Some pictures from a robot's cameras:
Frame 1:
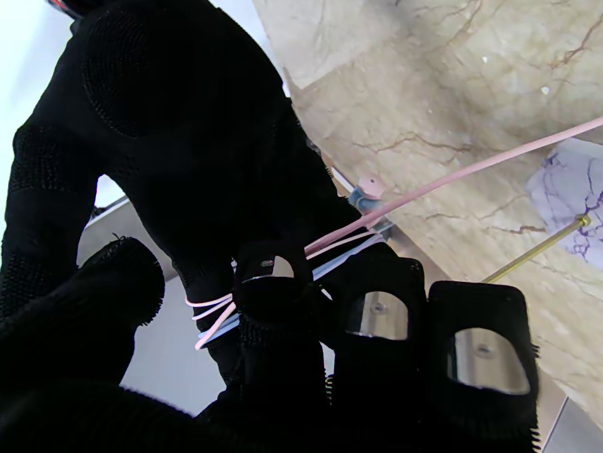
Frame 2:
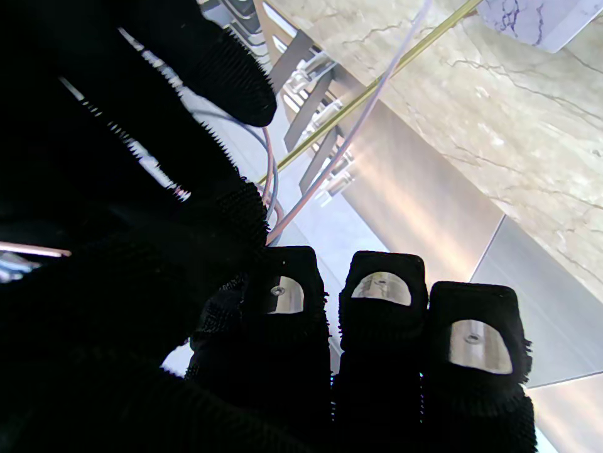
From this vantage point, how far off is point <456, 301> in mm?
77 millimeters
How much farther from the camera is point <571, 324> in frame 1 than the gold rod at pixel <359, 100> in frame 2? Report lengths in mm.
132 millimeters
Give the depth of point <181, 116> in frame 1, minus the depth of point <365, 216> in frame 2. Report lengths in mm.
-385 millimeters
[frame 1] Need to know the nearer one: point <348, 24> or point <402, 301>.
point <402, 301>
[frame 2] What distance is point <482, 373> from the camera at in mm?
63 millimeters
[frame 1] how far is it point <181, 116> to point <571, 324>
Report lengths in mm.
374 millimeters
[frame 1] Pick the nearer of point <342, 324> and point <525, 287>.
point <342, 324>
